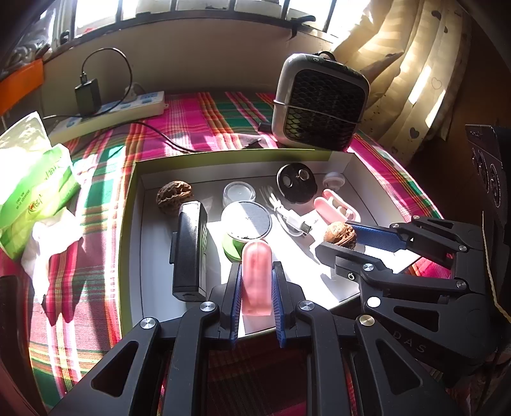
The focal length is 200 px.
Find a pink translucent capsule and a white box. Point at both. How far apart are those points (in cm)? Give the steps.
Pink translucent capsule: at (256, 275), depth ≈ 10.7 cm
White box: at (141, 205), depth ≈ 15.1 cm
Difference across the image ≈ 10.9 cm
Depth difference = 15.1 - 10.7 = 4.4 cm
Straight-line distance = √(difference across the image² + depth difference²) = √(10.9² + 4.4²) = 11.8 cm
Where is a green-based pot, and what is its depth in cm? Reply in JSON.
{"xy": [246, 224], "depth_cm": 12.7}
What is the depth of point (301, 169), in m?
0.184
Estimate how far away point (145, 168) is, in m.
0.152
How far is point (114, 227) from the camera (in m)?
0.141
